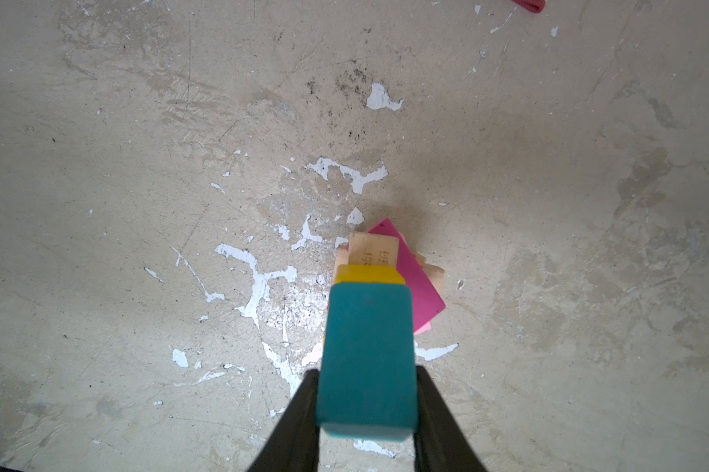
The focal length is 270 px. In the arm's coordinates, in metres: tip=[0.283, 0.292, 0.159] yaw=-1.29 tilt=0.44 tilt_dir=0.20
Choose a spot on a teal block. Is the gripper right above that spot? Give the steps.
Teal block: pixel (367, 385)
Where the gripper would land: (360, 384)
Offset right in the image ~ 0.002 m
Offset up in the image ~ 0.007 m
Image right, in the arm's axes = (cos(yaw), sin(yaw)) = (cos(-1.29), sin(-1.29)) = (0.277, -0.961)
Image up, in the arm's axes = (-sin(yaw), cos(yaw)) = (0.961, 0.277)
Move = offset right * image right + offset up * image up = 0.002 * (0.277, -0.961) + 0.007 * (0.961, 0.277) = (0.007, 0.000) m
Target = tip + move = (0.283, 0.292) + (0.007, 0.000) = (0.290, 0.292) m
Distance to move = sqrt(0.007**2 + 0.000**2) = 0.007 m
Lined up (within 0.02 m)? 0.007 < 0.02, so yes
